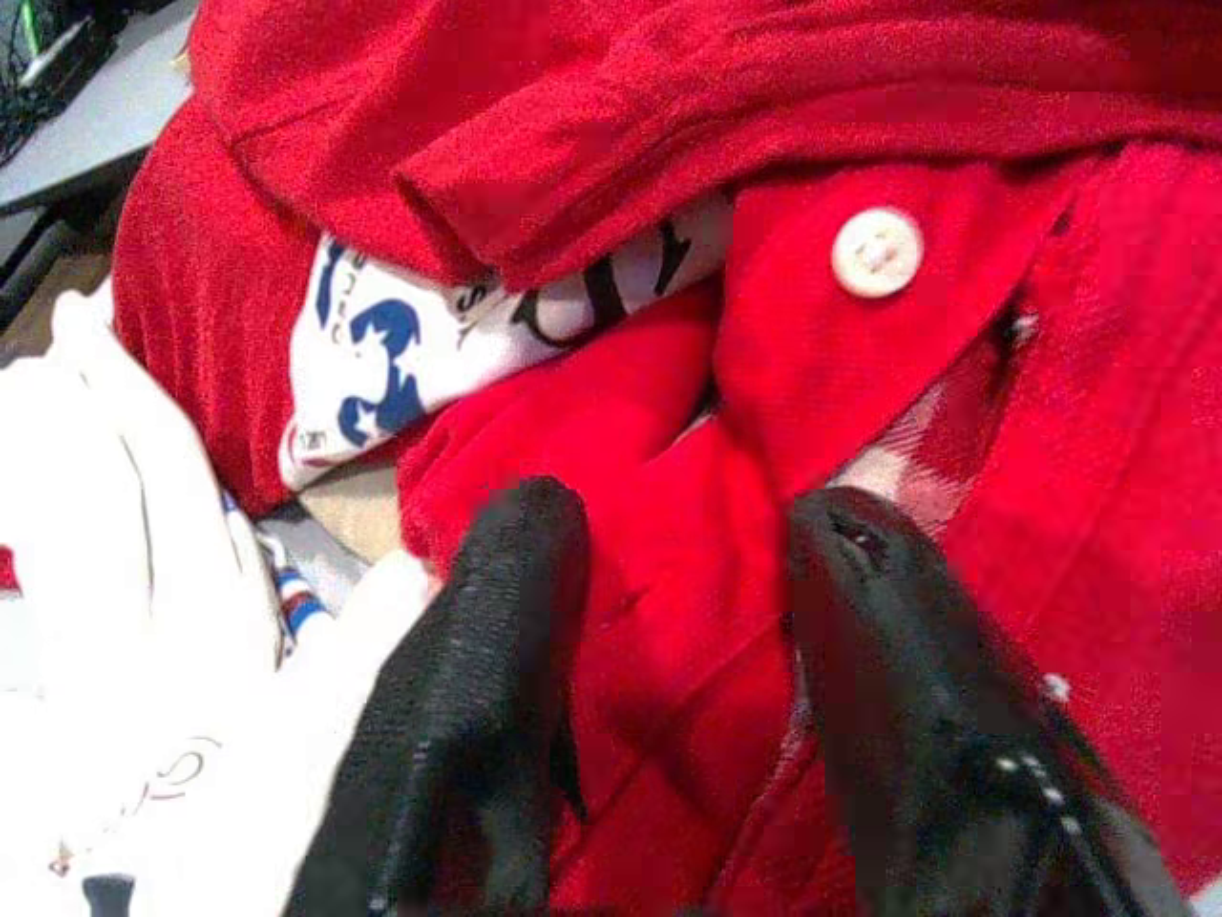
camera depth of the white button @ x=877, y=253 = 9.7 centimetres
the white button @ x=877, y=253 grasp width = 1.1 centimetres
